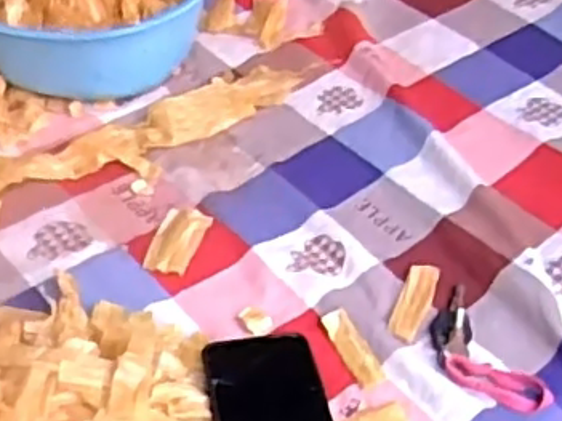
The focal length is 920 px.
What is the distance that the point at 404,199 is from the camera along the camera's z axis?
760 millimetres

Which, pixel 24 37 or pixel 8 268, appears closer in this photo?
pixel 8 268

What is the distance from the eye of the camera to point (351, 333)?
65.8cm

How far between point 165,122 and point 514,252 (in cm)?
32.5

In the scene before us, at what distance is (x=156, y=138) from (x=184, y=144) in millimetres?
26

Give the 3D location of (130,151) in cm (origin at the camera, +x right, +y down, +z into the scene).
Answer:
(-13.2, -5.2, 80.6)

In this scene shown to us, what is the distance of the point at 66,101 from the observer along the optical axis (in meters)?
0.866

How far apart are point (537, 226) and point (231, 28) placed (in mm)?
389

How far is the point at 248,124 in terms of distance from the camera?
0.835 m

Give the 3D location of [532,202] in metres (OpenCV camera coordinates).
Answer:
(0.209, -0.007, 0.760)

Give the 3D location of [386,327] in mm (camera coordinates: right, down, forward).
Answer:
(76, 84, 659)

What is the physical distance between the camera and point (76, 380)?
60.6 centimetres

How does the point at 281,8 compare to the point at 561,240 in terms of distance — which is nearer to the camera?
the point at 561,240

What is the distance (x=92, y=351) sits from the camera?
61.9 cm

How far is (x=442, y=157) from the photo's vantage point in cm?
79.0

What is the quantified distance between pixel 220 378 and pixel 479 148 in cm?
33.4

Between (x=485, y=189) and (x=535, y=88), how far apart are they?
0.512ft

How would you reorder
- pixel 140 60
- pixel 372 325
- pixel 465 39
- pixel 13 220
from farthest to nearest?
pixel 465 39, pixel 140 60, pixel 13 220, pixel 372 325

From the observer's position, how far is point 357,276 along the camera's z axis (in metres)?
0.700

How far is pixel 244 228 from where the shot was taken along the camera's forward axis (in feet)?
2.423

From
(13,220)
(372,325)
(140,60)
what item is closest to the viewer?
(372,325)

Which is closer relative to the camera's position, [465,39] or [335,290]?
[335,290]

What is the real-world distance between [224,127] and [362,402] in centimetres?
31.2
